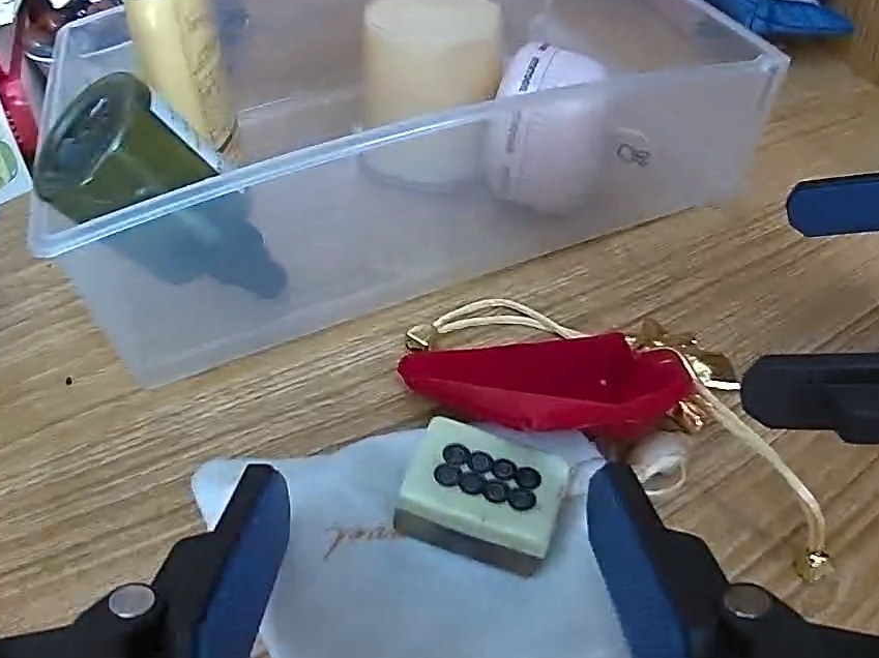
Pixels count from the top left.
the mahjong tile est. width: 35 millimeters
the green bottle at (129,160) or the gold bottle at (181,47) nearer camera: The green bottle
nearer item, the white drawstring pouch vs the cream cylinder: The white drawstring pouch
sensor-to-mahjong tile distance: 129 millimeters
